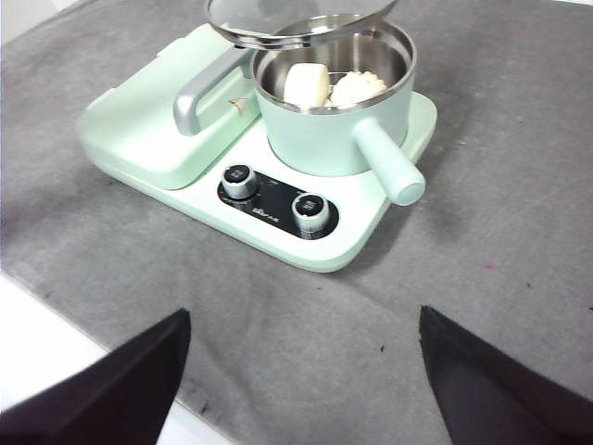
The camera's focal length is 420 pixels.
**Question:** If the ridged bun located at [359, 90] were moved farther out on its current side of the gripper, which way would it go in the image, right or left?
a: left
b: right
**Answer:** b

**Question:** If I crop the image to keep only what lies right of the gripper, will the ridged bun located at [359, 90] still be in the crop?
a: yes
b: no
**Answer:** a

